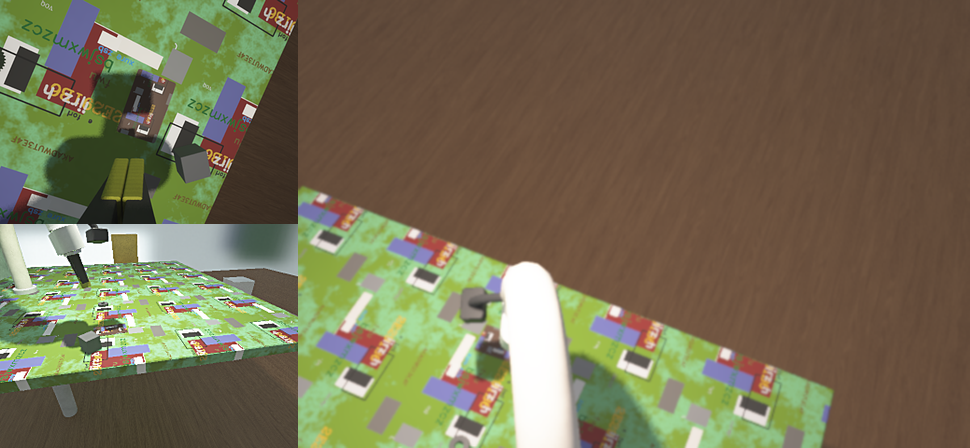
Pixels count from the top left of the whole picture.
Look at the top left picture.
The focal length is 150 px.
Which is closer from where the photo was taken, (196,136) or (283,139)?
(196,136)

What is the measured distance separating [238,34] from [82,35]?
20.8 cm

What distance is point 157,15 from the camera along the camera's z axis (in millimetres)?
197

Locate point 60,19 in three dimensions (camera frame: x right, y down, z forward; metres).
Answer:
(-0.104, -0.108, 0.181)

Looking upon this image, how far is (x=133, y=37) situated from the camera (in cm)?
19.4

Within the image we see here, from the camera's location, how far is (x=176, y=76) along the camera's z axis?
206mm

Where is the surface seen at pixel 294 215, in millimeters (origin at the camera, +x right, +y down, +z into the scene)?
(1200, 852, 1270)

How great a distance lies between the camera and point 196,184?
0.223 metres

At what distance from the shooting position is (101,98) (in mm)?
195

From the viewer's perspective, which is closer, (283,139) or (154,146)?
(154,146)

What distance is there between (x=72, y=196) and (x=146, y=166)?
0.101 meters

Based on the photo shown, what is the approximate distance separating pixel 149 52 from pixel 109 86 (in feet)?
0.221

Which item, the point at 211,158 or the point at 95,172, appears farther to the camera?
the point at 211,158

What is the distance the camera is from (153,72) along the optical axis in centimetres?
20.1

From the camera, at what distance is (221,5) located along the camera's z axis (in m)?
0.207

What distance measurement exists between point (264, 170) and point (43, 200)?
4.832 feet

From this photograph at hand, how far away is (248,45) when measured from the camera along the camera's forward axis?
0.217 meters
